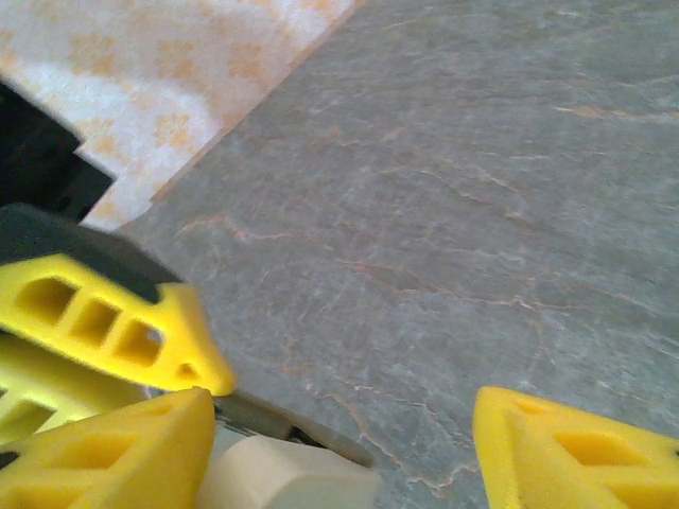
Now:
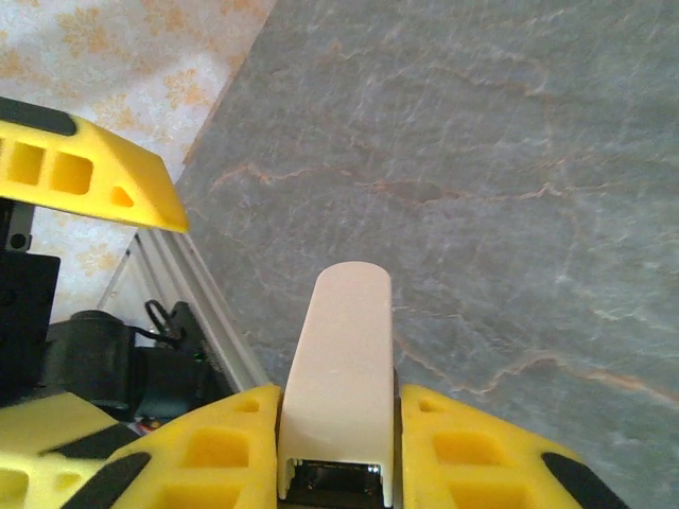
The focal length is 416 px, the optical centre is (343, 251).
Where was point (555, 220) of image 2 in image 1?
[522, 329]
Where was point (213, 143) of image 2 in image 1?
[190, 189]
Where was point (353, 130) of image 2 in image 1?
[341, 210]
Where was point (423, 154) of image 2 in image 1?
[407, 246]
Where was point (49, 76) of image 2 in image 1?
[40, 85]
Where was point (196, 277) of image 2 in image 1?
hidden
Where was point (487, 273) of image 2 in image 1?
[455, 367]
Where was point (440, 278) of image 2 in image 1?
[409, 365]
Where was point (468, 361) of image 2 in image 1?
[428, 451]
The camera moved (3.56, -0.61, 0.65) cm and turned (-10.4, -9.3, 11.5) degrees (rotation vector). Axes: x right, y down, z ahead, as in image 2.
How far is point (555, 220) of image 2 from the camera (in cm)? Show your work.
In image 1: (522, 329)
Lens distortion: small
Without the rotation = (522, 329) rotated by (10.4, 9.3, -11.5) degrees = (612, 209)
Parallax in x = 612 - 555 = 57 px
Pixels from centre = 612 - 343 = 269 px
Depth = (focal length * move right - pixels from centre * move ahead) / parallax = (416 * 3.56 - 269 * 0.65) / 57 = (1480.96 - 174.85) / 57 = 1306.11 / 57 = 22.9 cm
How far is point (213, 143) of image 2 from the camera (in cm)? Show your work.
In image 1: (190, 189)
Lens distortion: small
Without the rotation = (190, 189) rotated by (10.4, 9.3, -11.5) degrees = (242, 140)
Parallax in x = 242 - 213 = 29 px
Pixels from centre = 242 - 343 = -101 px
Depth = (focal length * move right - pixels from centre * move ahead) / parallax = (416 * 3.56 - (-101) * 0.65) / 29 = (1480.96 - (-65.65)) / 29 = 1546.61 / 29 = 53.3 cm
